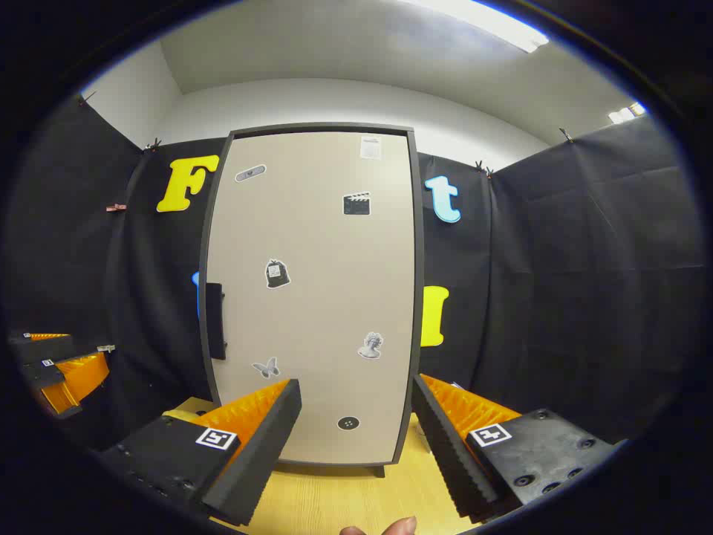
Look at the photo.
* **how much farther the spot at pixel (389, 108) is than the spot at pixel (232, 286):** 78.9 centimeters
* **how much farther the spot at pixel (463, 306) is than the spot at pixel (258, 279):** 65.9 centimeters
* **depth to the spot at pixel (356, 238):** 37.4 centimeters
* **range the spot at pixel (342, 288) to the spot at pixel (252, 172):** 28.9 centimeters
* **the spot at pixel (252, 172) range from camera:** 37.7 centimeters
* **the spot at pixel (342, 288) observed depth:** 36.6 centimeters
* **Euclidean the spot at pixel (232, 286)–the spot at pixel (356, 238):** 22.5 centimeters
